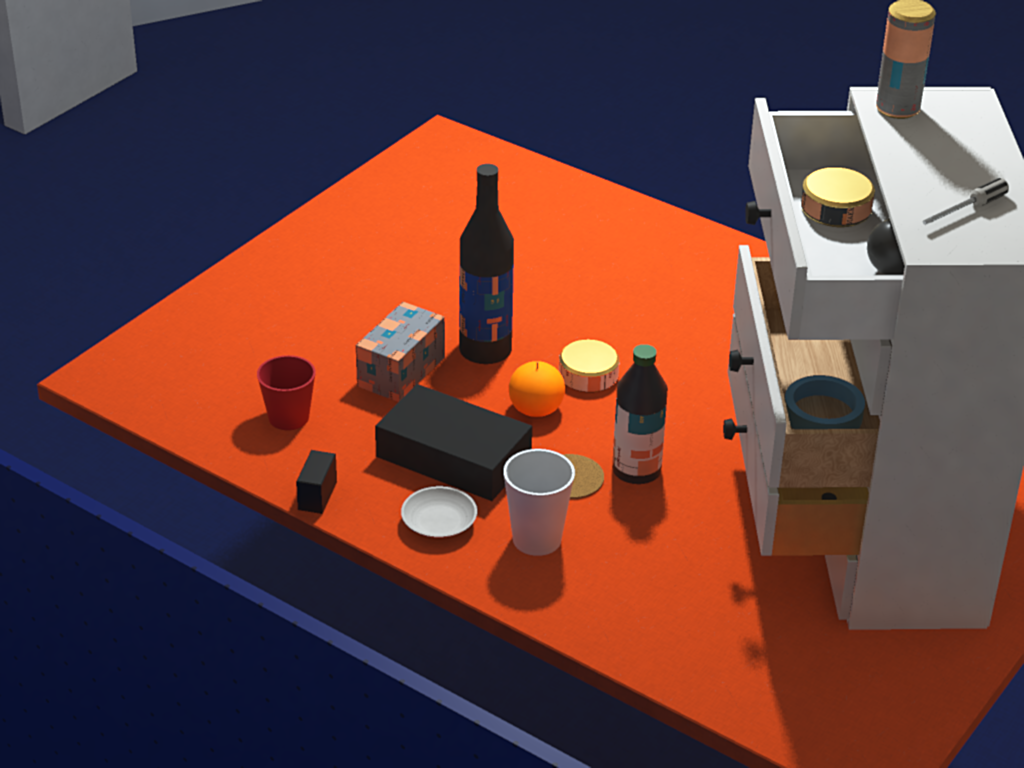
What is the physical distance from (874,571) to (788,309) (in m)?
0.392

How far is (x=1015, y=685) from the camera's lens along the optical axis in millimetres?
3764

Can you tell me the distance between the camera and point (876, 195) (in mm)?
2538

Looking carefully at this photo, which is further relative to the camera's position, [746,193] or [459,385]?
[746,193]

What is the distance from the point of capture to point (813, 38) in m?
5.675

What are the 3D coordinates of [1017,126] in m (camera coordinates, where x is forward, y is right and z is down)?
(5.323, 1.284, -0.654)

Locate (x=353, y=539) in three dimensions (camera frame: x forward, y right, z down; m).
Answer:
(2.681, -0.203, 0.199)

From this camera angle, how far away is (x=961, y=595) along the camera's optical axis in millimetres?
2536

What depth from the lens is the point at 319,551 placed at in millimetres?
4016

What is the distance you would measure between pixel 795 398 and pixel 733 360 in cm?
9.2

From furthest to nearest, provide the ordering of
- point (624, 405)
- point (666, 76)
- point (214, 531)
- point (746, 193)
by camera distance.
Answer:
point (666, 76) > point (746, 193) > point (214, 531) > point (624, 405)

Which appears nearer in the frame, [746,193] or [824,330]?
[824,330]

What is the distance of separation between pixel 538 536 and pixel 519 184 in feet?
2.903

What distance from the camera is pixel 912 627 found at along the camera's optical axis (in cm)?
256.6

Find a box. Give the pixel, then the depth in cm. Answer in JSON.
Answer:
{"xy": [400, 351], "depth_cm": 287.8}

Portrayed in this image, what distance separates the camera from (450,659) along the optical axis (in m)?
3.792

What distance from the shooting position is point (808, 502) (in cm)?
245.7

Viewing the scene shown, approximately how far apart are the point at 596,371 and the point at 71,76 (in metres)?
2.760

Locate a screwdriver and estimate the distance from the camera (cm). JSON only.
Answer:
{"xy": [976, 198], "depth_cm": 231.9}
